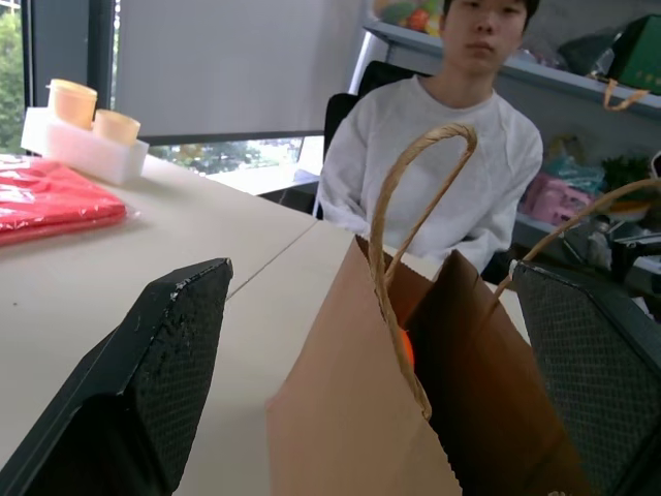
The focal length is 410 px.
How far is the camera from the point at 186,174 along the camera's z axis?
713 mm

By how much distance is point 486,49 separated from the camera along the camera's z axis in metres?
0.794

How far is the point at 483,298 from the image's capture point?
0.237 m

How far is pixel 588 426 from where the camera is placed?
7.2 centimetres

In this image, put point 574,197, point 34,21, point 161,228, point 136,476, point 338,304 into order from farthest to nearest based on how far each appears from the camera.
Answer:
point 574,197 > point 34,21 > point 161,228 > point 338,304 > point 136,476

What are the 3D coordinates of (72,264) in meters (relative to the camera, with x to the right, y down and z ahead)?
(-0.247, 0.014, 0.390)

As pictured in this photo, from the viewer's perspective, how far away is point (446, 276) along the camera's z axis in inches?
10.96

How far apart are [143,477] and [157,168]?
2.303 ft

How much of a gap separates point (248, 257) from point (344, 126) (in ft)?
1.795

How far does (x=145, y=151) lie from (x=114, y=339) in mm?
632

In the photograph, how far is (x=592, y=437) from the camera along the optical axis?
0.233ft

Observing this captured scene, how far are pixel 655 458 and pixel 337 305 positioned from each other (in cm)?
17.5

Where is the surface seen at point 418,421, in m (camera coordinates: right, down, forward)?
(0.026, 0.050, 0.118)

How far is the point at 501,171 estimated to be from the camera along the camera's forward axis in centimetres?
85.6

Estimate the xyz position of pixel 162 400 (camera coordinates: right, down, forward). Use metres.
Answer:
(-0.026, 0.024, 0.065)

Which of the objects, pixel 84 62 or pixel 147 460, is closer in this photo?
pixel 147 460

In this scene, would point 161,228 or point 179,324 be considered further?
point 161,228

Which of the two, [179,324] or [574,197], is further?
[574,197]

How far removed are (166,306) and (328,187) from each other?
0.930 metres

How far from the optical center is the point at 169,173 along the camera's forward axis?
0.695 meters

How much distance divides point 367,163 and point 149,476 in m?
0.900

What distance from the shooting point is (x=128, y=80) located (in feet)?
2.911

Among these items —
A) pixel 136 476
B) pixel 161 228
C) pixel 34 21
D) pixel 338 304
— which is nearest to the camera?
pixel 136 476
